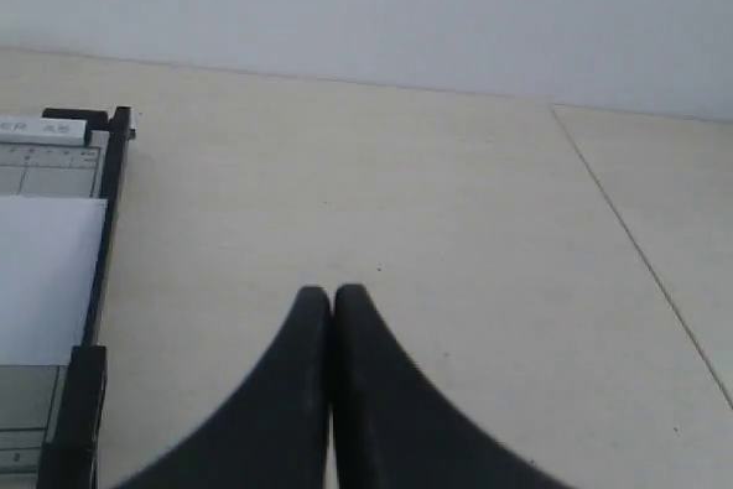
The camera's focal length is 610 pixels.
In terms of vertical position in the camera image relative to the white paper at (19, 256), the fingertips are further down.
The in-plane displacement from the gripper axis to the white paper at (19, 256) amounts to 16.5 centimetres left and 8.8 centimetres down.
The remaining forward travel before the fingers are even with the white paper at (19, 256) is 19.1 centimetres.
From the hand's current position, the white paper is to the left.
